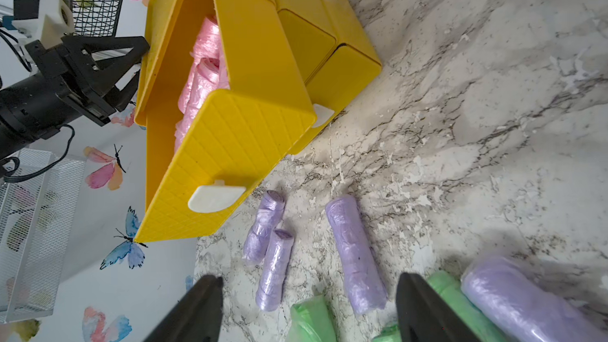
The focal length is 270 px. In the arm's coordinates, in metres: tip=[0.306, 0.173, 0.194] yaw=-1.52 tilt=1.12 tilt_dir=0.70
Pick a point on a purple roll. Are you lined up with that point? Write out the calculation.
Purple roll: pixel (363, 284)
Spot straight below the gripper: (484, 267)
Gap right in the image ≈ -0.108 m
Gap up in the image ≈ -0.022 m
Image right, in the arm's axes = (cos(yaw), sin(yaw)) = (cos(-1.52), sin(-1.52)) = (0.051, -0.999)
Image up, in the arm's axes = (-sin(yaw), cos(yaw)) = (0.999, 0.051)
Move = gap right × image right + gap up × image up = -0.108 × (0.051, -0.999) + (-0.022) × (0.999, 0.051) = (-0.027, 0.107) m
Goal = tip + move = (0.306, 0.173) + (-0.027, 0.107) = (0.279, 0.280) m
Length of the move = √((-0.027)² + 0.107²) = 0.110 m
Lined up (within 0.02 m)? 0.110 ≥ 0.02, so no
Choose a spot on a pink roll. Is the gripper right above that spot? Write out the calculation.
Pink roll: pixel (209, 37)
Spot straight below the gripper: (484, 267)
Gap right in the image ≈ -0.137 m
Gap up in the image ≈ 0.180 m
Image right, in the arm's axes = (cos(yaw), sin(yaw)) = (cos(-1.52), sin(-1.52)) = (0.051, -0.999)
Image up, in the arm's axes = (-sin(yaw), cos(yaw)) = (0.999, 0.051)
Move = gap right × image right + gap up × image up = -0.137 × (0.051, -0.999) + 0.180 × (0.999, 0.051) = (0.173, 0.146) m
Goal = tip + move = (0.306, 0.173) + (0.173, 0.146) = (0.479, 0.319) m
Length of the move = √(0.173² + 0.146²) = 0.226 m
Lined up (within 0.02 m)? 0.226 ≥ 0.02, so no
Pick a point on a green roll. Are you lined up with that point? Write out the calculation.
Green roll: pixel (312, 330)
Spot straight below the gripper: (484, 267)
Gap right in the image ≈ -0.179 m
Gap up in the image ≈ -0.071 m
Image right, in the arm's axes = (cos(yaw), sin(yaw)) = (cos(-1.52), sin(-1.52)) = (0.051, -0.999)
Image up, in the arm's axes = (-sin(yaw), cos(yaw)) = (0.999, 0.051)
Move = gap right × image right + gap up × image up = -0.179 × (0.051, -0.999) + (-0.071) × (0.999, 0.051) = (-0.080, 0.175) m
Goal = tip + move = (0.306, 0.173) + (-0.080, 0.175) = (0.226, 0.348) m
Length of the move = √((-0.080)² + 0.175²) = 0.192 m
Lined up (within 0.02 m)? 0.192 ≥ 0.02, so no
